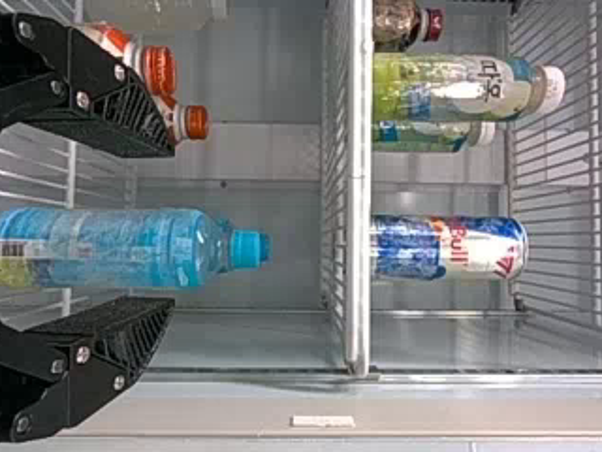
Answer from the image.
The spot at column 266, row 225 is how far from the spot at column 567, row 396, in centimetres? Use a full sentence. The actual distance between the spot at column 567, row 396 and the spot at column 266, row 225 is close to 42.7 cm.
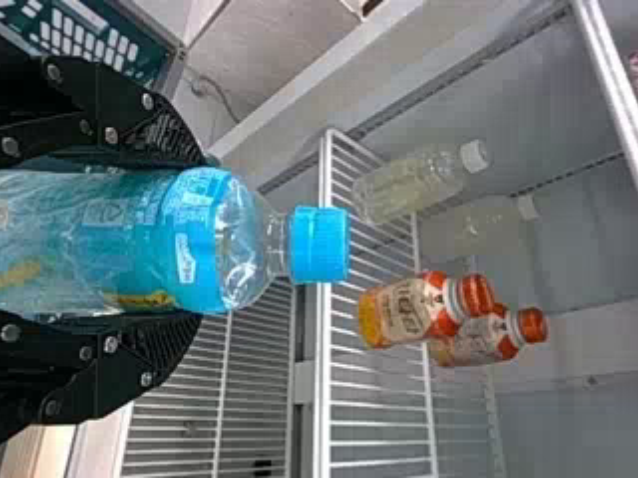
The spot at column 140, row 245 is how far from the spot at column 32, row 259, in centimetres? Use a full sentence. The actual distance between the spot at column 32, row 259 and the spot at column 140, row 245 is close to 4.7 cm.
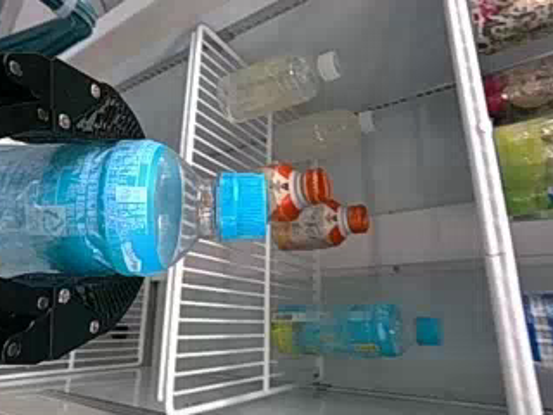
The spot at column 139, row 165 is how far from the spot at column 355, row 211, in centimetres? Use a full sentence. The actual distance between the spot at column 355, row 211 and the spot at column 139, row 165 is close to 36.7 cm.
